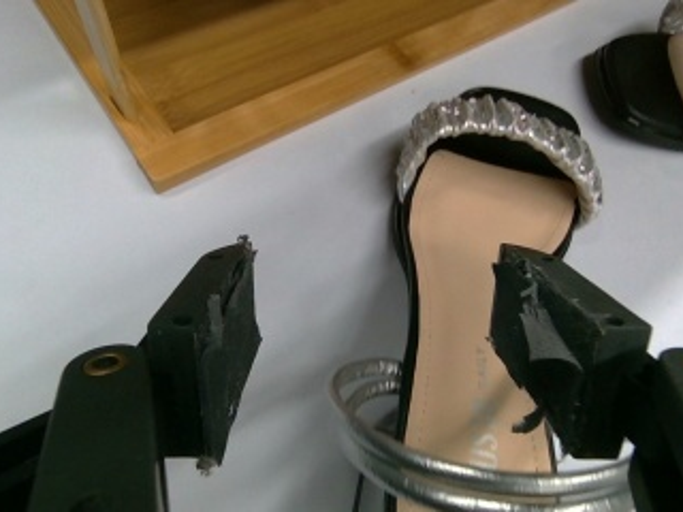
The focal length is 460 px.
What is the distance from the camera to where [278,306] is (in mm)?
195

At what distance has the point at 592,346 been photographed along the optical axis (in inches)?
2.86

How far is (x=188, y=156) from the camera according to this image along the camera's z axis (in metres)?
0.21

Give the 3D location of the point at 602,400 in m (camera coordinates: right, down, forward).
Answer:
(0.042, 0.023, 0.074)

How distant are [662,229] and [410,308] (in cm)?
17.4

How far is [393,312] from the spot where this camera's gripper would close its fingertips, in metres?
0.09

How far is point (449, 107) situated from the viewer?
0.20m

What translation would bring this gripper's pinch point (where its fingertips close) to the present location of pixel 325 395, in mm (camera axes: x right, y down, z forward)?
(-15, 49, 71)

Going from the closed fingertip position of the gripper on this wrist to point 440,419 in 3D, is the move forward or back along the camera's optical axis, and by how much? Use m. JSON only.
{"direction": "forward", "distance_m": 0.029}

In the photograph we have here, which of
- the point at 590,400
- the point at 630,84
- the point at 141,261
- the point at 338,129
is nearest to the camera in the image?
the point at 590,400

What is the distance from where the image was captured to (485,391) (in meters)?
0.15

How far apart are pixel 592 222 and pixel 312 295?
0.16 meters

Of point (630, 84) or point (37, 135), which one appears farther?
point (630, 84)

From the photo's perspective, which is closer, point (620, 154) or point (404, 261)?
point (404, 261)

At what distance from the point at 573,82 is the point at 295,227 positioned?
0.21 meters

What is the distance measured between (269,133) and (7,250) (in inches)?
4.84

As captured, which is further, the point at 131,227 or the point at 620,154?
the point at 620,154

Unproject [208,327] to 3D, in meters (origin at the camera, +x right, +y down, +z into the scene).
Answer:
(-0.022, 0.012, 0.074)

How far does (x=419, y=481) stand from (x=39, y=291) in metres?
0.16

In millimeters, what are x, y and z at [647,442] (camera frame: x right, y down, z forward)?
(45, 27, 68)

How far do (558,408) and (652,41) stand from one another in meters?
0.31

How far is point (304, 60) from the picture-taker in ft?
0.84

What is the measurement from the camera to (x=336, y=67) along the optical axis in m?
0.25

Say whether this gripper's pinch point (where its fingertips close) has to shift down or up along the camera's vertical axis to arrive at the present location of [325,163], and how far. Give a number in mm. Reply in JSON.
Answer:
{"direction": "up", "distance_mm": 53}

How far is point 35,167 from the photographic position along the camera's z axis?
202 mm

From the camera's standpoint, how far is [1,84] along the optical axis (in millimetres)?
216

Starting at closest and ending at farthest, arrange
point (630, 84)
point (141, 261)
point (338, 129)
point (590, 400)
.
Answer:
point (590, 400)
point (141, 261)
point (338, 129)
point (630, 84)
